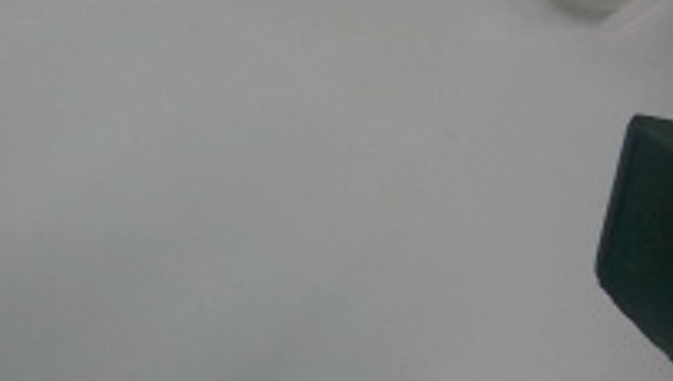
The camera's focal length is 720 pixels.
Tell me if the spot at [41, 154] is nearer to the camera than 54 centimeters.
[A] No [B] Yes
[B] Yes
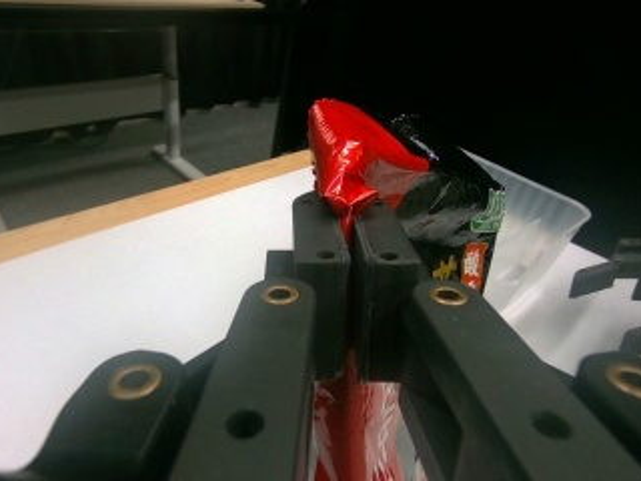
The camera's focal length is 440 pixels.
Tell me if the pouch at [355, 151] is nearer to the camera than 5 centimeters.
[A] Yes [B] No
[B] No
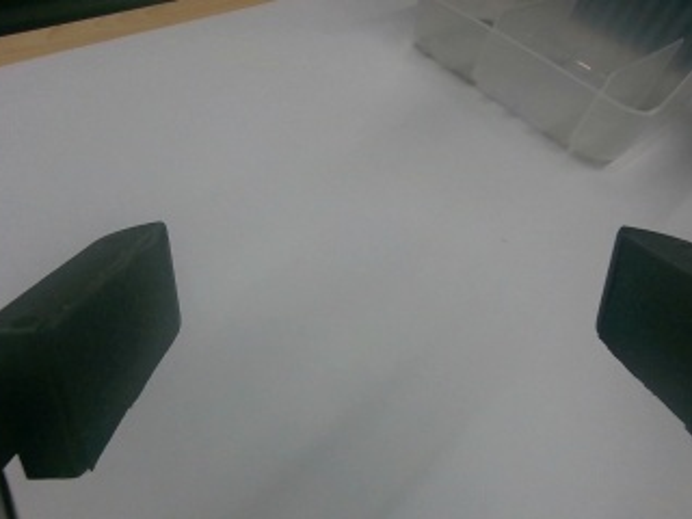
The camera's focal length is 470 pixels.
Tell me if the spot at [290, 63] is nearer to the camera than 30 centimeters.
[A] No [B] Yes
[A] No
